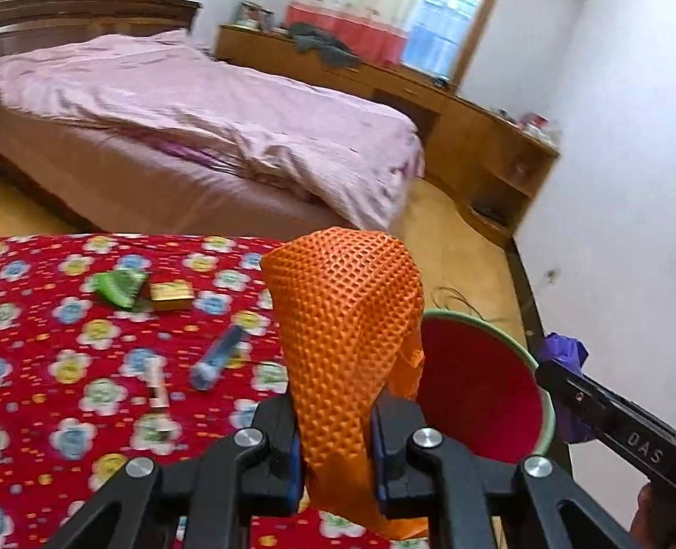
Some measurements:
1. Identify whichever of the spot at [597, 153] and the spot at [628, 230] lies farther from the camera.
The spot at [597, 153].
2. Identify whichever of the spot at [301, 130] and the spot at [134, 153] lies farther from the camera.
The spot at [301, 130].
3. Identify whichever of the spot at [43, 386] and the spot at [43, 150] lies farther from the camera.
The spot at [43, 150].
4. What is the distance between the camera and the spot at [484, 377], in cm?
49 centimeters.
